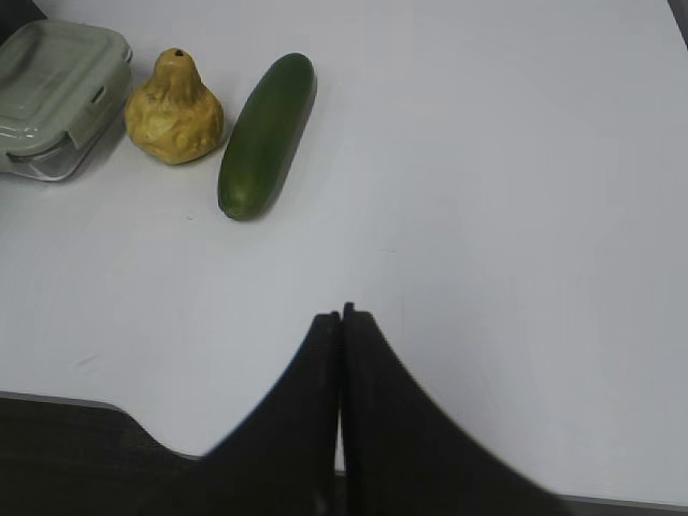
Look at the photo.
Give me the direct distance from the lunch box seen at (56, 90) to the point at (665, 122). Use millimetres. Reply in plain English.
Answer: The Euclidean distance from the lunch box seen at (56, 90) to the point at (665, 122) measures 506 millimetres.
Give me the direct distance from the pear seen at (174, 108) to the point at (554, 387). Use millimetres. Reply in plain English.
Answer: The Euclidean distance from the pear seen at (174, 108) to the point at (554, 387) measures 330 millimetres.
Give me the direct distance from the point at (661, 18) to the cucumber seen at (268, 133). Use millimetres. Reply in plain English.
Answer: The Euclidean distance from the point at (661, 18) to the cucumber seen at (268, 133) measures 442 millimetres.
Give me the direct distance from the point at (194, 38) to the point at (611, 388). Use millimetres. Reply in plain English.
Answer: The Euclidean distance from the point at (194, 38) to the point at (611, 388) measures 481 millimetres.
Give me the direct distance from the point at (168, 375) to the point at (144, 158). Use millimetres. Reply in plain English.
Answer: The Euclidean distance from the point at (168, 375) to the point at (144, 158) measures 195 millimetres.
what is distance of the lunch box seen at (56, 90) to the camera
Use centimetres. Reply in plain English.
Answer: In this image, the depth of the lunch box seen at (56, 90) is roughly 40.2 centimetres.
